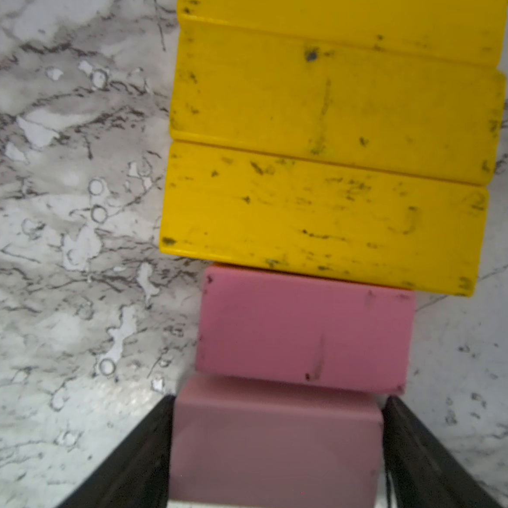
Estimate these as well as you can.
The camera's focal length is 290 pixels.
TCP lateral offset to the pink bar: 0.005 m right
Cam-frame TCP up/down to face the pink bar: Up
the pink bar z distance from camera: 0.082 m
